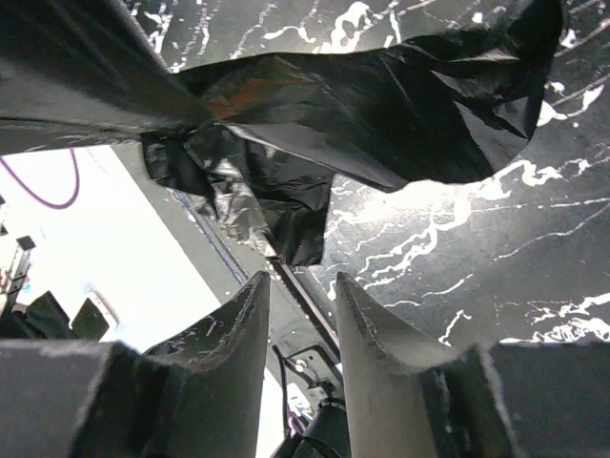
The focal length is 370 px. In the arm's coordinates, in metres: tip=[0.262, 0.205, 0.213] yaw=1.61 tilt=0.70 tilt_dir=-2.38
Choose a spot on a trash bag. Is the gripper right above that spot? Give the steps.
Trash bag: pixel (251, 134)
Going straight down, the gripper lands at: (319, 268)
Error right in the picture: about -0.019 m
Error up in the picture: about 0.057 m
Picture right, in the arm's axes = (cos(yaw), sin(yaw)) = (cos(1.61), sin(1.61)) = (-0.039, 0.999)
Picture up, in the arm's axes = (-sin(yaw), cos(yaw)) = (-0.999, -0.039)
Move = error right * picture right + error up * picture up = -0.019 * (-0.039, 0.999) + 0.057 * (-0.999, -0.039) = (-0.056, -0.021) m
Target = tip + move = (0.262, 0.205) + (-0.056, -0.021) = (0.206, 0.184) m
Distance to move = sqrt((-0.056)^2 + (-0.021)^2) = 0.060 m
Lined up (within 0.02 m)? 0.060 >= 0.02, so no
